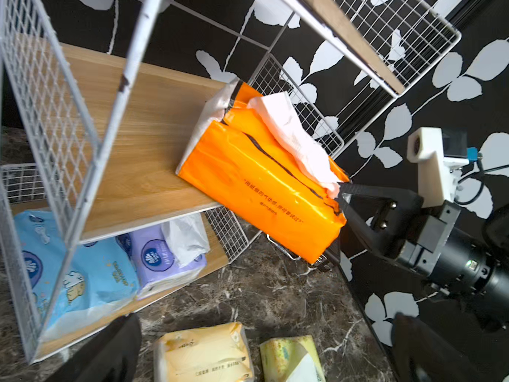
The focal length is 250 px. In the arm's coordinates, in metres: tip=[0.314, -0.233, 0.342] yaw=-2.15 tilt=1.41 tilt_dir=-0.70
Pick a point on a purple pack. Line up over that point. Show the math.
Purple pack: at (161, 273)
Where the gripper would land: below the image
Gap right in the image ≈ 0.001 m
Gap up in the image ≈ 0.154 m
Image right, in the arm's axes = (cos(yaw), sin(yaw)) = (cos(-2.15), sin(-2.15)) = (-0.547, -0.837)
Image up, in the arm's axes = (-sin(yaw), cos(yaw)) = (0.837, -0.547)
Move = gap right × image right + gap up × image up = 0.001 × (-0.547, -0.837) + 0.154 × (0.837, -0.547) = (0.128, -0.085) m
Goal = tip + move = (0.314, -0.233) + (0.128, -0.085) = (0.442, -0.318) m
Distance to move = √(0.128² + (-0.085)²) = 0.154 m
Lined up before moving (within 0.02 m)? 0.154 ≥ 0.02, so no
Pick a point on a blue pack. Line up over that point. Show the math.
Blue pack: at (99, 282)
Where the gripper would land: below the image
Gap right in the image ≈ -0.061 m
Gap up in the image ≈ 0.128 m
Image right, in the arm's axes = (cos(yaw), sin(yaw)) = (cos(-2.15), sin(-2.15)) = (-0.547, -0.837)
Image up, in the arm's axes = (-sin(yaw), cos(yaw)) = (0.837, -0.547)
Move = gap right × image right + gap up × image up = -0.061 × (-0.547, -0.837) + 0.128 × (0.837, -0.547) = (0.141, -0.019) m
Goal = tip + move = (0.314, -0.233) + (0.141, -0.019) = (0.455, -0.252) m
Distance to move = √(0.141² + (-0.019)²) = 0.142 m
Lined up before moving (within 0.02 m)? 0.142 ≥ 0.02, so no
